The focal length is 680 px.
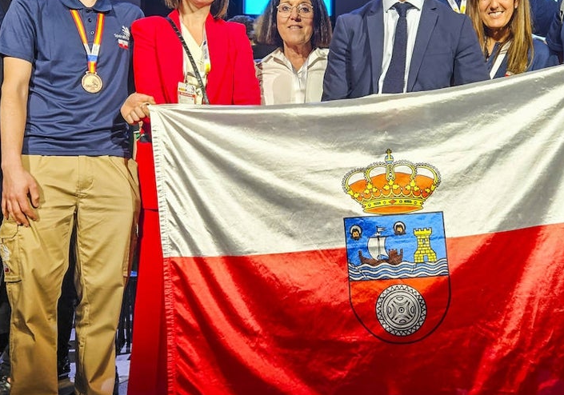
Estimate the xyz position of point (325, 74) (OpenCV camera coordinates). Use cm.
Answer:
(15, -44, 241)

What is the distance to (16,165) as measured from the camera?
2215 mm

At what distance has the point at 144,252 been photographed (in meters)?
2.38

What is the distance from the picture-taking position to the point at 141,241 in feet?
8.02

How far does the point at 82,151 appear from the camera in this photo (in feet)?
7.67

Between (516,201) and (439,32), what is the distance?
2.07 feet

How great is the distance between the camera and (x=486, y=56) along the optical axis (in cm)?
269

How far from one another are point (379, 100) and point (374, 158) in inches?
7.4

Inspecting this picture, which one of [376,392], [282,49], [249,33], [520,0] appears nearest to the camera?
[376,392]

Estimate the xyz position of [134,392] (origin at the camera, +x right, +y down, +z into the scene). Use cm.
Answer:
(-51, 67, 235)

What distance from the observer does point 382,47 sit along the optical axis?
7.65 feet

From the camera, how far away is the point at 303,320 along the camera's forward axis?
2112mm

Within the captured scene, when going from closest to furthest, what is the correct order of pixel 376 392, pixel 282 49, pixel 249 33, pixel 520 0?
1. pixel 376 392
2. pixel 520 0
3. pixel 282 49
4. pixel 249 33

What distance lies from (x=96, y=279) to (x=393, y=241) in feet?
3.39

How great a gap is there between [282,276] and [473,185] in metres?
0.66

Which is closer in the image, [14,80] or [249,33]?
[14,80]

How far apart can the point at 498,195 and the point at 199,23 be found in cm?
126

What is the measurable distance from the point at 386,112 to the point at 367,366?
79 centimetres

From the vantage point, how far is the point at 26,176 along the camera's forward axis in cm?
223

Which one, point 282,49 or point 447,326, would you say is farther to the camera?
point 282,49

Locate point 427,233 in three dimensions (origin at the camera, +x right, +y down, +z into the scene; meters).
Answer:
(0.45, 0.11, 2.11)

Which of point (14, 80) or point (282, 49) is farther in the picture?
point (282, 49)

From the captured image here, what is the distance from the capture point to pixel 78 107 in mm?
2355
